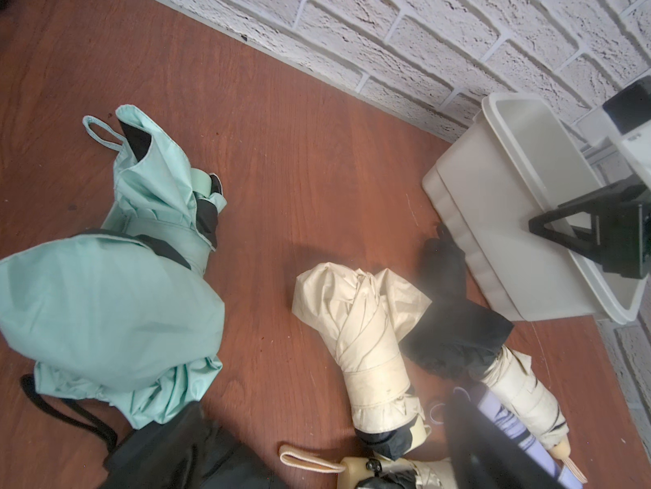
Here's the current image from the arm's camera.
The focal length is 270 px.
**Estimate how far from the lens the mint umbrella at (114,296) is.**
143 mm

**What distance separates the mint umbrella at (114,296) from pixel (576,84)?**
766 mm

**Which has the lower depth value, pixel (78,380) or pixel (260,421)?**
pixel (78,380)

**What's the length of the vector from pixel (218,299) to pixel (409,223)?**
297 mm

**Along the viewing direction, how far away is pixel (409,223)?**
401 mm

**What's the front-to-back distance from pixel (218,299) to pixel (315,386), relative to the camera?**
67 mm

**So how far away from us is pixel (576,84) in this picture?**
522 mm

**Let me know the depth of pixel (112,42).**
295 mm

